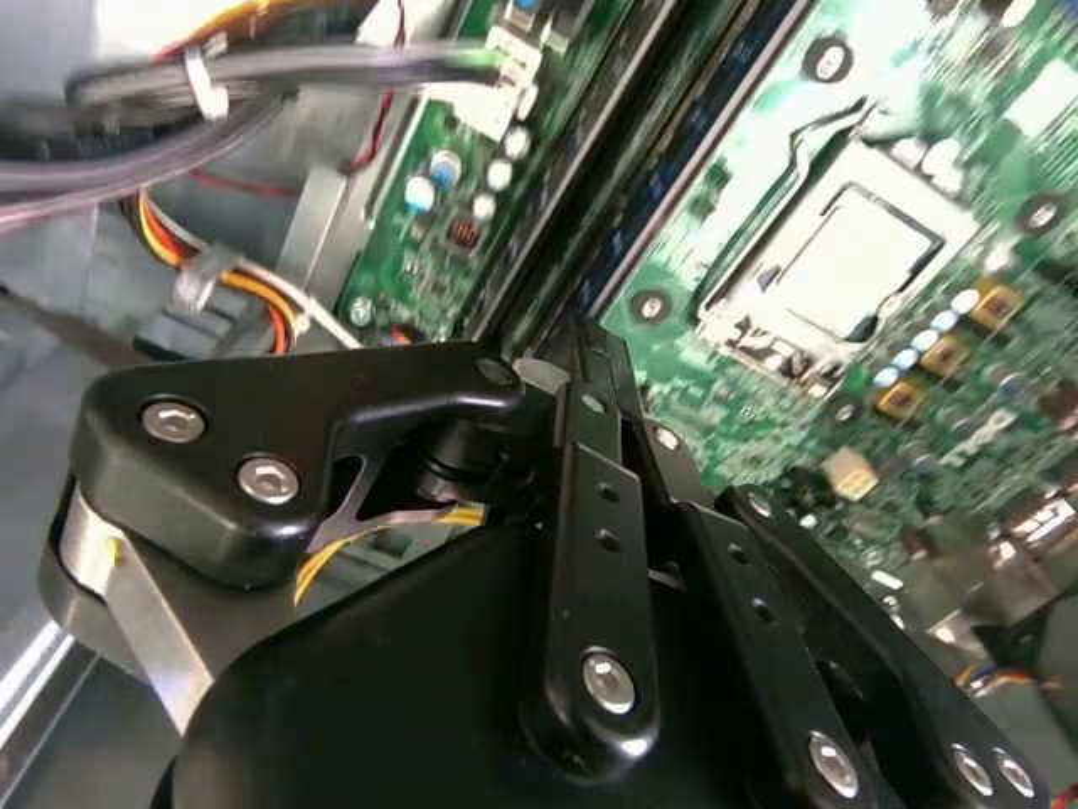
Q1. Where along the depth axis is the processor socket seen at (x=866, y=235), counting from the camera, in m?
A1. About 0.176 m

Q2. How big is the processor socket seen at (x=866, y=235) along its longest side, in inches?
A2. About 2.6 in

